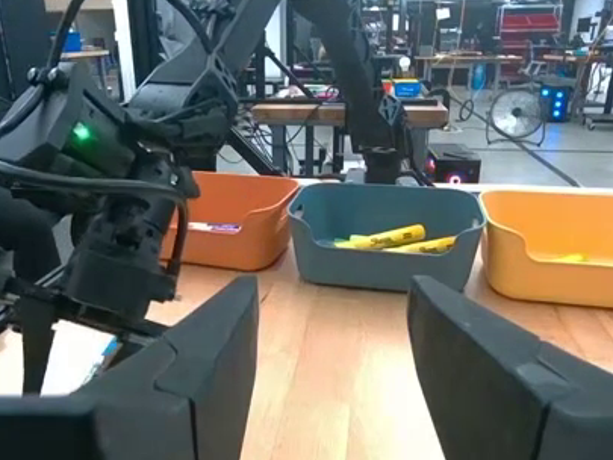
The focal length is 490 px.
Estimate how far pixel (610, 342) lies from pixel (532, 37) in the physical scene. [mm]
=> 3969
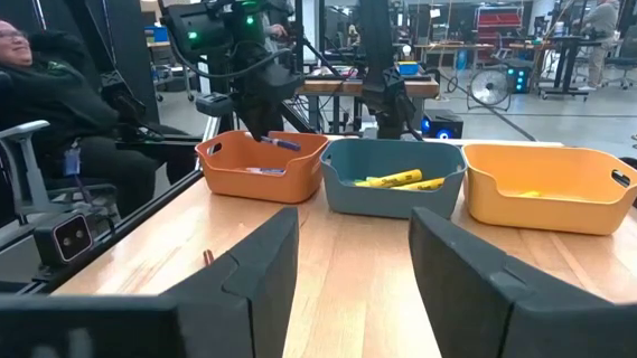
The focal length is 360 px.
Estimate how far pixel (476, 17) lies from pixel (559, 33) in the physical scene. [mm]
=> 913
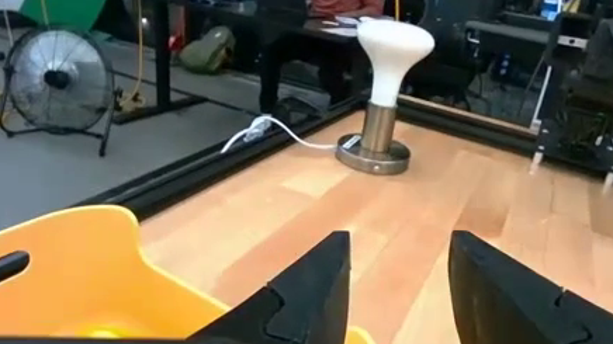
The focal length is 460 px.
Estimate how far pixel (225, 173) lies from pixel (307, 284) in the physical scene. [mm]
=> 456
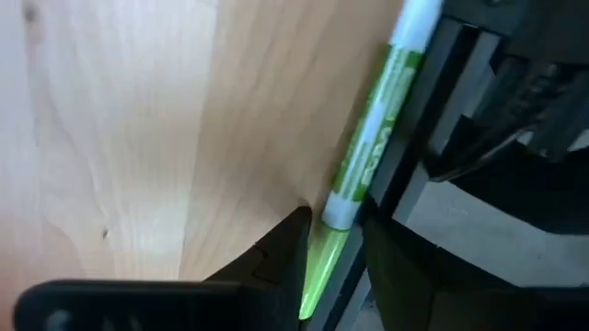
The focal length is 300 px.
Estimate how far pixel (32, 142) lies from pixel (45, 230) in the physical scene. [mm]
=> 35
